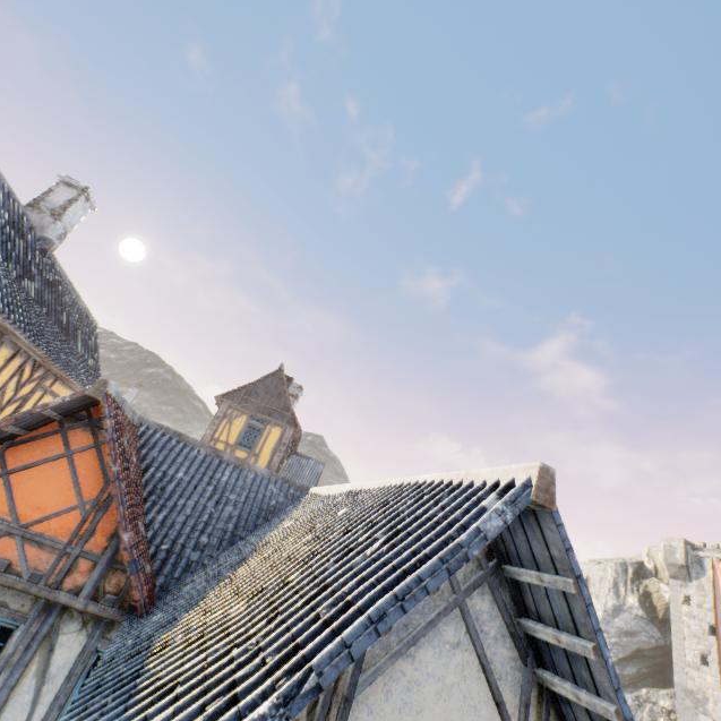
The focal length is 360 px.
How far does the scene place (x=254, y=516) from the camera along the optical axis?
322 inches

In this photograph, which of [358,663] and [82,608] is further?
[82,608]

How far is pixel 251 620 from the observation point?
3145 millimetres

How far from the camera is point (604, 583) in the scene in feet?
107

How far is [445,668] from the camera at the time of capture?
2979 mm

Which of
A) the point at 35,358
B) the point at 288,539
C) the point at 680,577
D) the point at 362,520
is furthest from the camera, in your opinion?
the point at 680,577

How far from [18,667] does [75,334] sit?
32.8ft

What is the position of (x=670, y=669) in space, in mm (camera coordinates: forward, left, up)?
(27144, -23251, -23223)

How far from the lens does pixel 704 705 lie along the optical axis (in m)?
23.2

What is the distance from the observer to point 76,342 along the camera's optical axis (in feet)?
40.9

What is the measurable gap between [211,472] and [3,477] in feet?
12.1

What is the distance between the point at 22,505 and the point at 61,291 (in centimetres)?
868

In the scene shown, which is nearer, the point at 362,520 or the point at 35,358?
the point at 362,520

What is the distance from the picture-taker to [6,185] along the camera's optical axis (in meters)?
8.68

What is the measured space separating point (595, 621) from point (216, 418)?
1881 cm

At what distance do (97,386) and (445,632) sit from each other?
235 inches

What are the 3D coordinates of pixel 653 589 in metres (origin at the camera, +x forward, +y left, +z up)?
(30.60, -24.77, -19.39)

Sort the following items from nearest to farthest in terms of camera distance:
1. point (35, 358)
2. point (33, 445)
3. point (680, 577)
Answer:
point (33, 445) → point (35, 358) → point (680, 577)

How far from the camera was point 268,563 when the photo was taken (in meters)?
4.65

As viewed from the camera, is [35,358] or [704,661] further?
[704,661]

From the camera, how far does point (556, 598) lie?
2.95 meters

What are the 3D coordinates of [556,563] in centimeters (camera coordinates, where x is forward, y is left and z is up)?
(289, -157, -163)

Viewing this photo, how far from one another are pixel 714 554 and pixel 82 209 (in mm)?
41900
